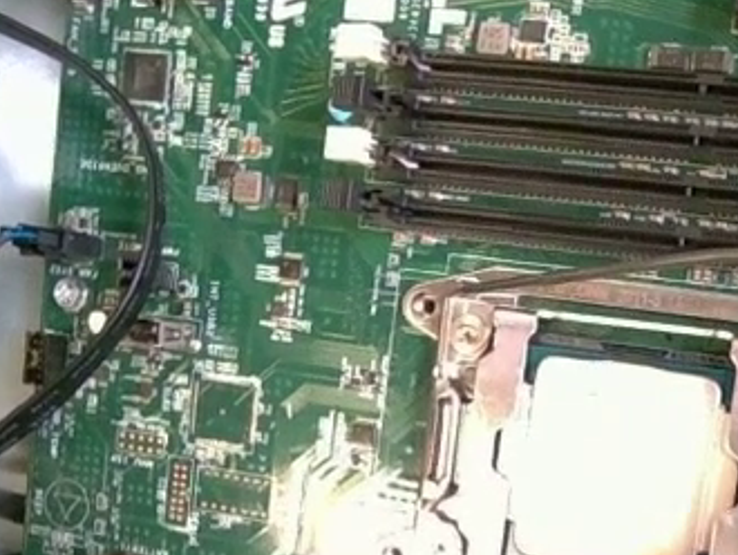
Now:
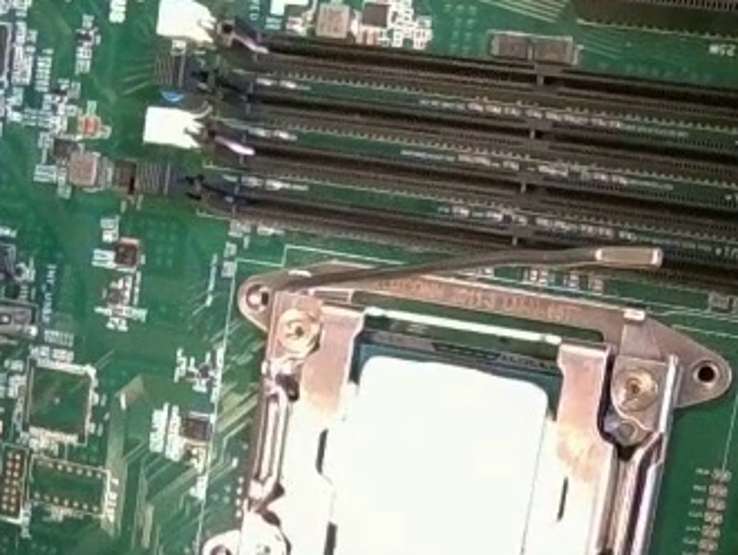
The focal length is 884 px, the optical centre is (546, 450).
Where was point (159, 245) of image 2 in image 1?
[323, 258]
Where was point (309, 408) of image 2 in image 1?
[483, 409]
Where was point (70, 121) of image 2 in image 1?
[231, 143]
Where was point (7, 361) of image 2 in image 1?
[172, 375]
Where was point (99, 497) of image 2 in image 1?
[266, 504]
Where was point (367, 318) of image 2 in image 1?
[540, 321]
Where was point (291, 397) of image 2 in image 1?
[465, 399]
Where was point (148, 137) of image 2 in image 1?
[329, 155]
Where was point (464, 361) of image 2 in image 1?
[634, 359]
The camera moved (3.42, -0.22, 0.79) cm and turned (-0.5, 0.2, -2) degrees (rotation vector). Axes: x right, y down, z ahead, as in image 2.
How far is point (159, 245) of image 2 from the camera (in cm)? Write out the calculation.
Same point in image 1: (323, 258)
Lens distortion: small
With the camera's turn undone = (323, 258) rotated by (0.5, -0.2, 2) degrees = (326, 242)
Shift in x = 326 - 159 = 167 px
Pixels from centre = 326 - 546 = -220 px
Depth = (focal length * move right - pixels from centre * move ahead) / shift = (884 * 3.42 - (-220) * 0.79) / 167 = (3023.28 - (-173.8)) / 167 = 3197.08 / 167 = 19.1 cm
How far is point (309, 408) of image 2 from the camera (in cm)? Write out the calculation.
Same point in image 1: (483, 409)
Lens distortion: small
With the camera's turn undone = (483, 409) rotated by (0.5, -0.2, 2) degrees = (481, 399)
Shift in x = 481 - 309 = 172 px
Pixels from centre = 481 - 546 = -65 px
Depth = (focal length * move right - pixels from centre * move ahead) / shift = (884 * 3.42 - (-65) * 0.79) / 172 = (3023.28 - (-51.35)) / 172 = 3074.63 / 172 = 17.9 cm
